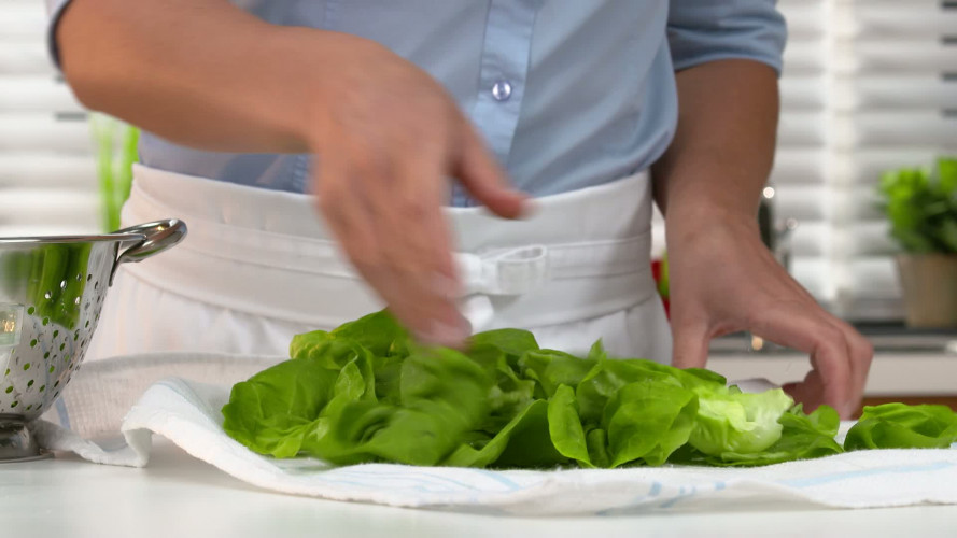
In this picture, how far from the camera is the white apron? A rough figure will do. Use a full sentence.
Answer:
The camera sees the white apron at a depth of 127 centimetres.
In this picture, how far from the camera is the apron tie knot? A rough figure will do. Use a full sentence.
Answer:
The camera sees the apron tie knot at a depth of 126 centimetres.
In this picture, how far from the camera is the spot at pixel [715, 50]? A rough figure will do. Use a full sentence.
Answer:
The camera sees the spot at pixel [715, 50] at a depth of 154 centimetres.
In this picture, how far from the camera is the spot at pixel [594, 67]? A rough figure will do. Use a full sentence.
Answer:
The camera sees the spot at pixel [594, 67] at a depth of 136 centimetres.
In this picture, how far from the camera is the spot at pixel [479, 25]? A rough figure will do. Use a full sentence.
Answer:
The camera sees the spot at pixel [479, 25] at a depth of 129 centimetres.
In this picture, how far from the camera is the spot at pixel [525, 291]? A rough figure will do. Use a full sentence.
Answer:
The camera sees the spot at pixel [525, 291] at a depth of 128 centimetres.
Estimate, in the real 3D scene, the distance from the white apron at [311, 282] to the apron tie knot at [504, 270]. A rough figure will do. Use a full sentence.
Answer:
The segment joining the white apron at [311, 282] and the apron tie knot at [504, 270] has a length of 14 centimetres.
